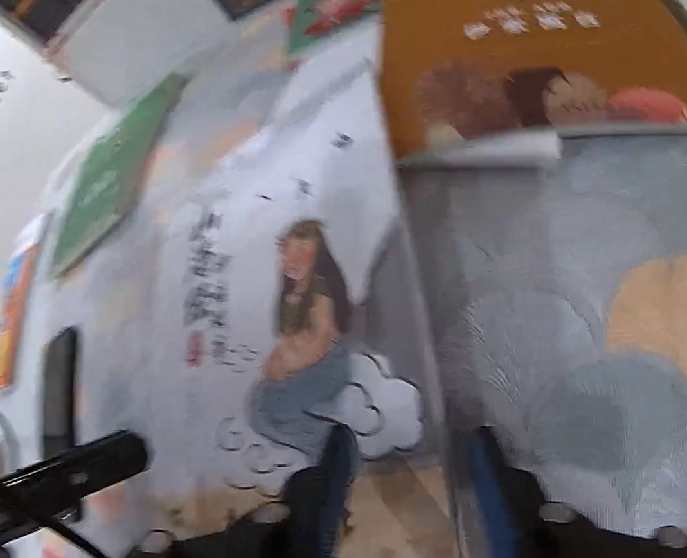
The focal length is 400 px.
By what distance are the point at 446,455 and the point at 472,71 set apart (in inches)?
6.16

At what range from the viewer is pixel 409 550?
0.106m

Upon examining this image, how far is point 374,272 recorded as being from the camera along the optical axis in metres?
0.152

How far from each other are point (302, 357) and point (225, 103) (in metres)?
0.232

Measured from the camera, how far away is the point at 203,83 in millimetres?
344

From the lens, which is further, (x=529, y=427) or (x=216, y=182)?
(x=216, y=182)

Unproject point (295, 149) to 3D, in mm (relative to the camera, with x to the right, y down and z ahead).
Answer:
(-27, -71, 207)

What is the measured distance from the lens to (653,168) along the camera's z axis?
0.379ft

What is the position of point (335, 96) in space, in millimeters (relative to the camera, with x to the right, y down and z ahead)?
(-7, -100, 201)

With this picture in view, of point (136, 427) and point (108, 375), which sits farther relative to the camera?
point (108, 375)

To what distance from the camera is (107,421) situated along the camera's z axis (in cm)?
21.0

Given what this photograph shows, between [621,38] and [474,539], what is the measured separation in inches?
8.33

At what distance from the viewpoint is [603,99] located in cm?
11.8

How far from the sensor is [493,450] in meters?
0.090

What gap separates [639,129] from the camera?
0.114 meters

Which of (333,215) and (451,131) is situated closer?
(451,131)

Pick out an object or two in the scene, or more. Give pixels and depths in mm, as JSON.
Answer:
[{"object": "orange book", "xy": [530, 29], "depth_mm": 145}]
